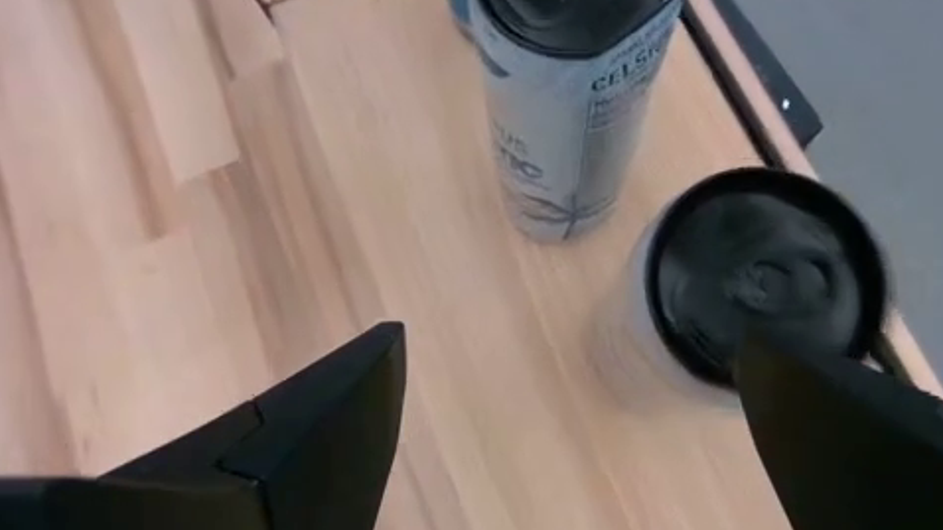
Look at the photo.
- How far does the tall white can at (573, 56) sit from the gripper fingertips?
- About 78 mm from the tall white can at (573, 56).
